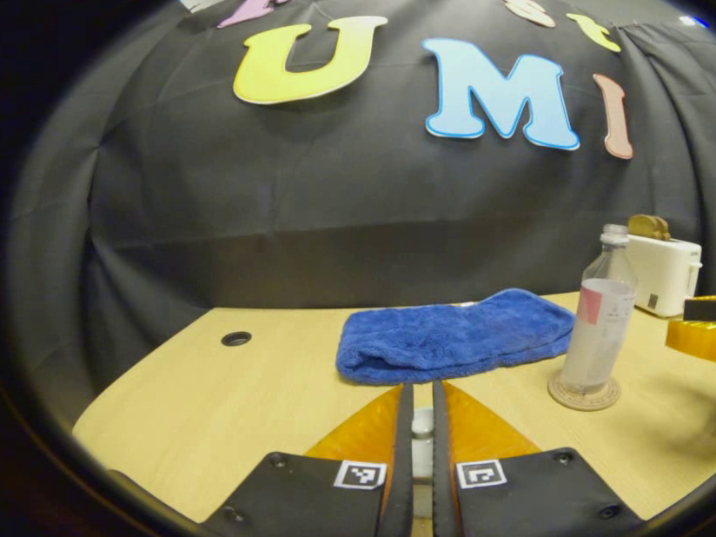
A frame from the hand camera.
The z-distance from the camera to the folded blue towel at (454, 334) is 36.8 cm.
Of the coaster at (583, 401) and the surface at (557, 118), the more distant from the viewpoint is the surface at (557, 118).
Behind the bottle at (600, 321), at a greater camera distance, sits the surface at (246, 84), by 26.5 cm.
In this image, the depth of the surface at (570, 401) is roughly 20.4 cm.
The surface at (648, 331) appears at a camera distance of 27.6 cm.
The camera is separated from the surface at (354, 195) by 52.7 cm.
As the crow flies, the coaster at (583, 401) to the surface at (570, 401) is 1.7 cm.
